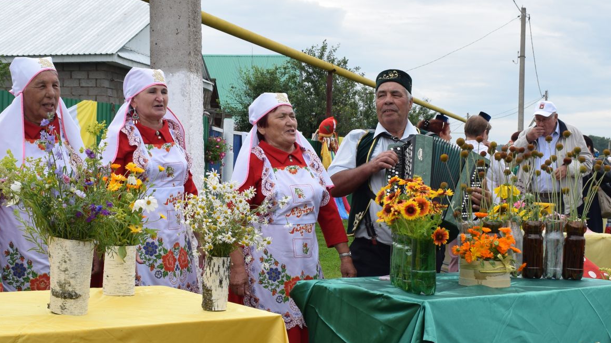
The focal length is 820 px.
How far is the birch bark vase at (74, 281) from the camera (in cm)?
289.5
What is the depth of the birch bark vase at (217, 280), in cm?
317.8
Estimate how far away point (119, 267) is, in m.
3.39
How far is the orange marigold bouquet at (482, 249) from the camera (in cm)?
399.0
